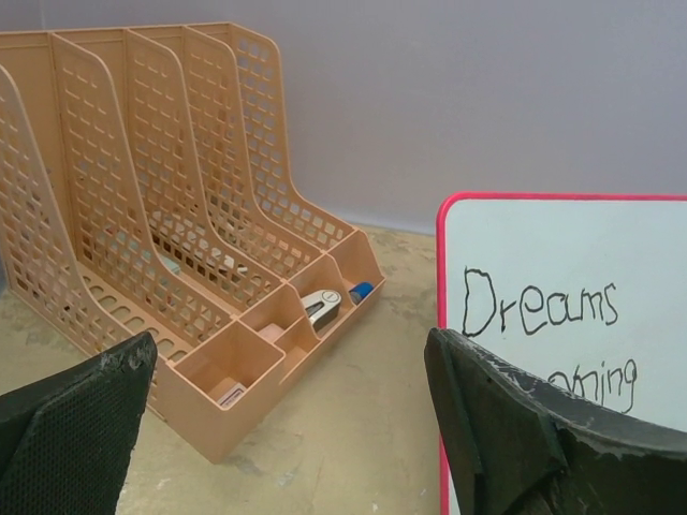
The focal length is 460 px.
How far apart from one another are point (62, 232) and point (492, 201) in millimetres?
360

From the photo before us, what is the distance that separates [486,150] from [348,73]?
26.6 cm

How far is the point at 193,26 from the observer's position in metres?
0.537

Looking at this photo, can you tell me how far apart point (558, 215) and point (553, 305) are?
81 millimetres

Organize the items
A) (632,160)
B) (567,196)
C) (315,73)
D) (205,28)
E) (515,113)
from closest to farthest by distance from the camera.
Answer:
(567,196) < (205,28) < (315,73) < (515,113) < (632,160)

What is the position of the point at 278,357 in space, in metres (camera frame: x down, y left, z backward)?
(0.094, 0.061, -0.429)

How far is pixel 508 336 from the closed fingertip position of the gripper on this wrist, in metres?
0.297

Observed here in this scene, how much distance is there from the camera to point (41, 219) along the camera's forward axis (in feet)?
1.286

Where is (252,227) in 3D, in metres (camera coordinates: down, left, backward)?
(-0.039, 0.121, -0.611)

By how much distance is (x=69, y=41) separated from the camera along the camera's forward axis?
1.381ft

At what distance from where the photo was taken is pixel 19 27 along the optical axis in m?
0.507

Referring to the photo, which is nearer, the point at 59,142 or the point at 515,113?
the point at 59,142

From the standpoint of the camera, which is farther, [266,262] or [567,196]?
[266,262]

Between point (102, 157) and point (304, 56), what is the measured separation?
33.1 centimetres

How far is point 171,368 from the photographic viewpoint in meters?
0.376

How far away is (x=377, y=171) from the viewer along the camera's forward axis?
777mm

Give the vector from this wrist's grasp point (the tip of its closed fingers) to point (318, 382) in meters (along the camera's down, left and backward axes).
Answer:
(0.114, 0.014, -0.367)

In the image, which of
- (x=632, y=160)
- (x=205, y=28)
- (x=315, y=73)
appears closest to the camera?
(x=205, y=28)

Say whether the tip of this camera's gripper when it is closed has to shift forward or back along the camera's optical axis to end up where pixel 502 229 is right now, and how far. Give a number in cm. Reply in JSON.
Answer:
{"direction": "forward", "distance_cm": 24.3}

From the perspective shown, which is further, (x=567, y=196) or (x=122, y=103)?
(x=122, y=103)

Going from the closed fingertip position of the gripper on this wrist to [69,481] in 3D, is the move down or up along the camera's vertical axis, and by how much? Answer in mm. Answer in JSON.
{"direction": "down", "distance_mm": 18}

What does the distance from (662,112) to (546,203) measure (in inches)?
20.14

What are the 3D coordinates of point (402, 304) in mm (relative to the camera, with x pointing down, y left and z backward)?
(66, -82, -659)

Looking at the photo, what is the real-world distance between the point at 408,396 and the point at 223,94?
0.416m

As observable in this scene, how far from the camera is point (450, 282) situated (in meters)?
0.366

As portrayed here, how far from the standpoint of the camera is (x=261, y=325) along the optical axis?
49.1 centimetres

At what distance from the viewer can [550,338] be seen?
0.422 metres
